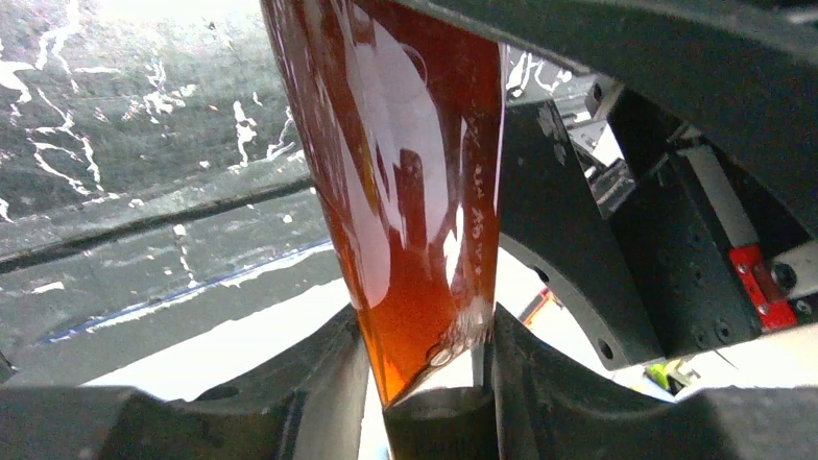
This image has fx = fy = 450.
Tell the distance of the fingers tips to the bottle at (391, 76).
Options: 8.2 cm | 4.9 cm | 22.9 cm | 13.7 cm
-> 8.2 cm
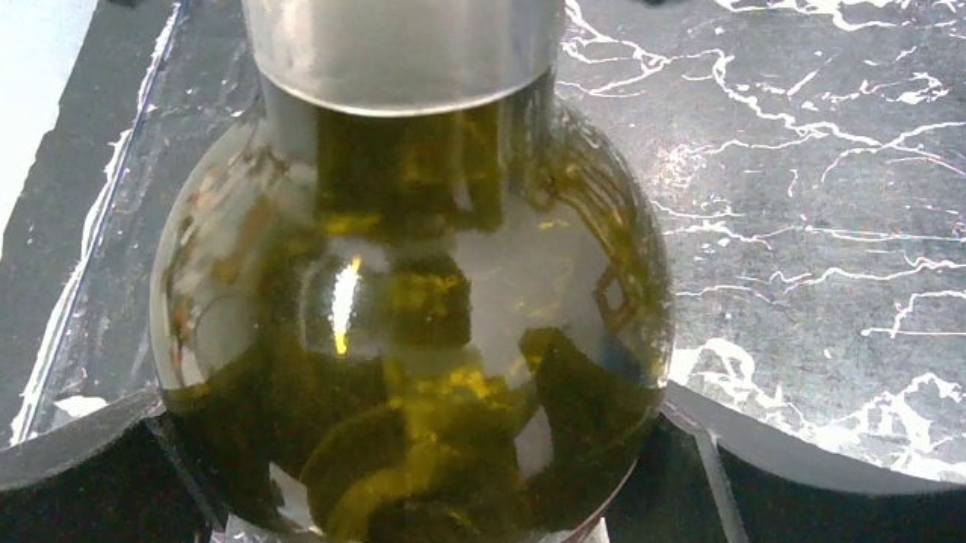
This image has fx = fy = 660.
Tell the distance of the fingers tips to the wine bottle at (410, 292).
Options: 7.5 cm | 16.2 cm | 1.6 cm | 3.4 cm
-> 7.5 cm
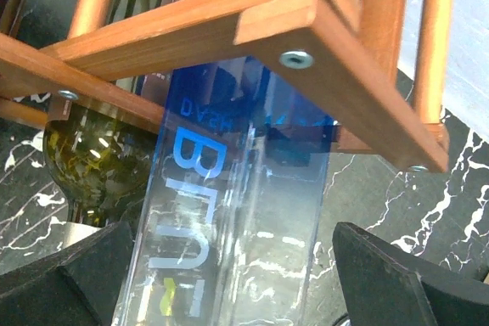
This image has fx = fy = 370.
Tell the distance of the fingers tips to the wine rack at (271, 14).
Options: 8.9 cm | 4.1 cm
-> 8.9 cm
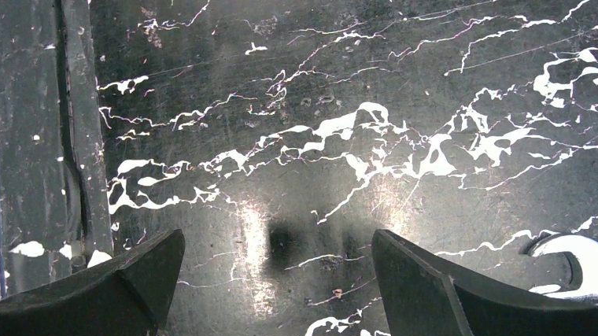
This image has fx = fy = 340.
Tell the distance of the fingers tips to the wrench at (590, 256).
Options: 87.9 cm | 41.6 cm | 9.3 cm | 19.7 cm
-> 19.7 cm
